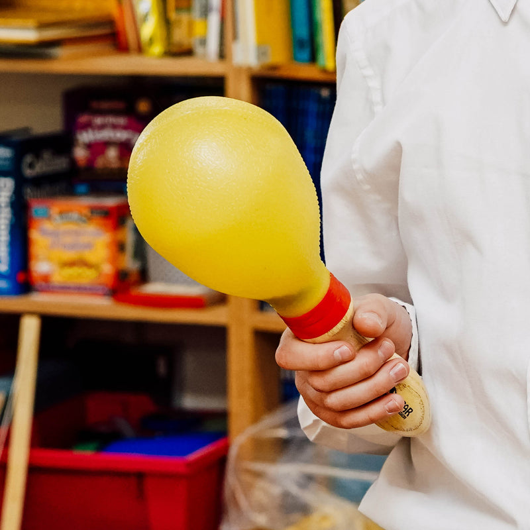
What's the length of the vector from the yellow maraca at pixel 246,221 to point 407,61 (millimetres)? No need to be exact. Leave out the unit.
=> 216
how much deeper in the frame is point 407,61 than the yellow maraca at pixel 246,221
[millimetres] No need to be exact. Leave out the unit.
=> 147
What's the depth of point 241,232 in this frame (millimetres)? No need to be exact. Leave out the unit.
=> 755
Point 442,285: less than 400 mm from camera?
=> no
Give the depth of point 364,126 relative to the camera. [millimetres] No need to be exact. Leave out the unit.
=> 927
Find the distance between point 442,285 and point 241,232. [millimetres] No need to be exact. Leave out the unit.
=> 185
